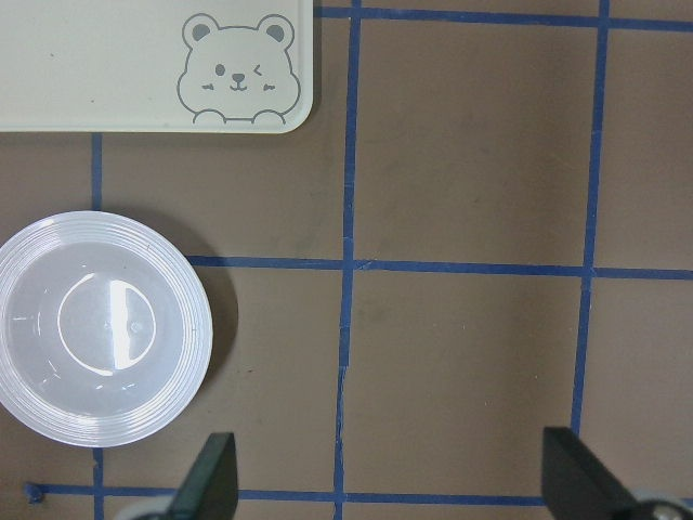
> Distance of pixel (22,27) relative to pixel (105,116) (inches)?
The real-world distance between pixel (105,116) and pixel (22,27) is approximately 4.4 in.
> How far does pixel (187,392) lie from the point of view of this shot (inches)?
The estimated depth of pixel (187,392) from the camera is 18.9 in.
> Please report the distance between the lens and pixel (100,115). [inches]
The range from the camera to pixel (100,115) is 18.8 in.
